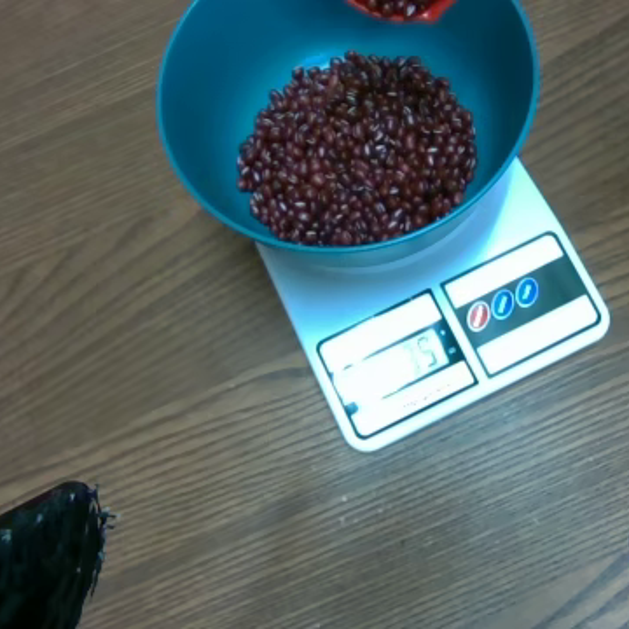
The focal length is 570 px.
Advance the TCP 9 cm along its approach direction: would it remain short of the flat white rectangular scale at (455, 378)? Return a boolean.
True
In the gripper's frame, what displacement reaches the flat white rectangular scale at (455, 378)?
4.0 cm to the right, 8.5 cm down, 17.8 cm forward
